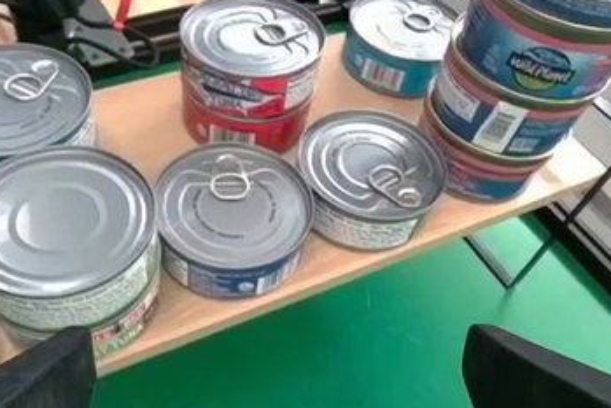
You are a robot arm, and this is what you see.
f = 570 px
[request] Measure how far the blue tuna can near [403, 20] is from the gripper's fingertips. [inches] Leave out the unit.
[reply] 14.2
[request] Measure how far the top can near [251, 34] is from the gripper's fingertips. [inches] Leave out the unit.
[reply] 10.6
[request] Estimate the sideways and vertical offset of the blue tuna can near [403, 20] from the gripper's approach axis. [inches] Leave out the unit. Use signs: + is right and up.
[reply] [4.2, 2.8]
